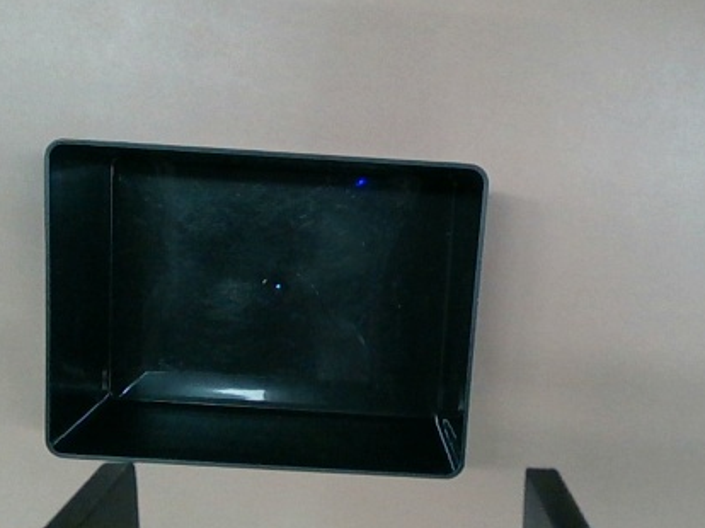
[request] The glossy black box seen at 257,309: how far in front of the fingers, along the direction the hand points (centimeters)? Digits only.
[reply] 42.5
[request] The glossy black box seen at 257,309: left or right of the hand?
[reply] left
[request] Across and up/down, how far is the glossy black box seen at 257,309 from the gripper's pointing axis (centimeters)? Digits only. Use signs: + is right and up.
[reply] [-9.5, -4.7]
